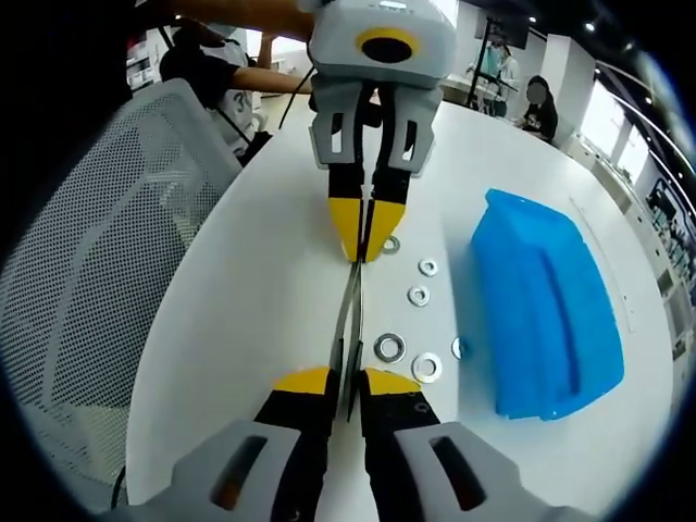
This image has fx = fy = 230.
Input: How far into the scene is the surface at (492, 377), counting from the camera? Use centimetres. No need to be exact. Don't use digits.
Output: Twelve centimetres
Input: What distance separates the surface at (505, 251) from the camera? Use centimetres. No need to be exact. Don't use digits.
Output: Thirteen centimetres
Input: The surface at (186, 204) vs the surface at (407, 406), which is nearer the lens?
Output: The surface at (407, 406)
